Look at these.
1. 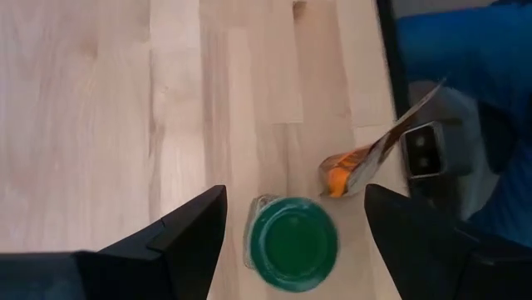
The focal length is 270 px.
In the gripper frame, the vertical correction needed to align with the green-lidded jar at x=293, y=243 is 2.6 centimetres down.
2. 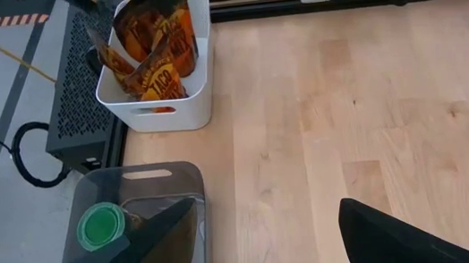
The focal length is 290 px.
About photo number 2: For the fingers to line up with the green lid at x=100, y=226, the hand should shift 13.7 centimetres left.
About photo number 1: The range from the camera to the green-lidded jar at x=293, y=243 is 12.3 centimetres.
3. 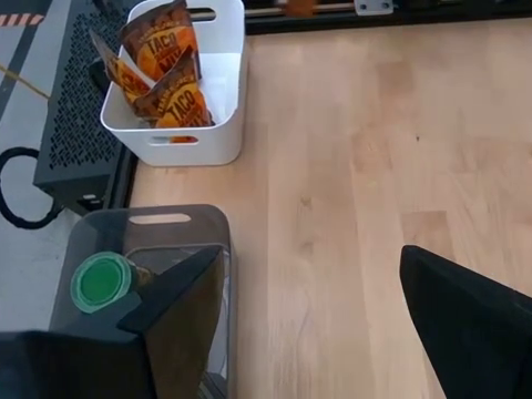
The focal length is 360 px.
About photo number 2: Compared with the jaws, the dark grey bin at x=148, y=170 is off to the left.
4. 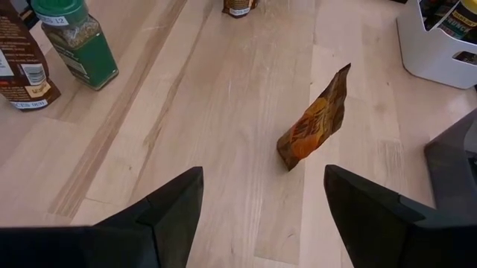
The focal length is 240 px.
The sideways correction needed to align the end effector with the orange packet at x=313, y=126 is 6.5 centimetres right.
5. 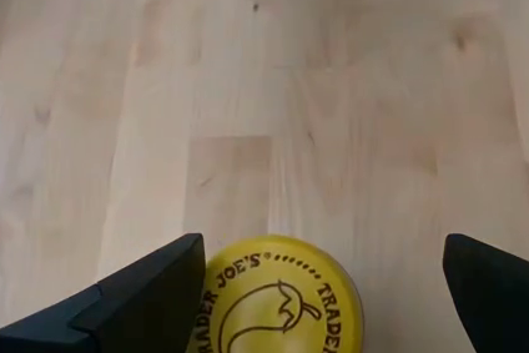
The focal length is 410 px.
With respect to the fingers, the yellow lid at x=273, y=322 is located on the left.
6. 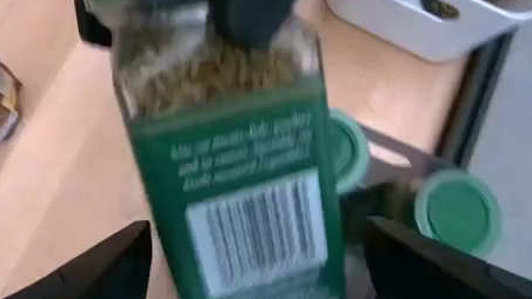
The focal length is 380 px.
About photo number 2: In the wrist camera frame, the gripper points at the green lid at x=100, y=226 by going down.
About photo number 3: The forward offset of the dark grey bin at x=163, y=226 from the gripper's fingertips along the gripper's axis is 21.4 centimetres.
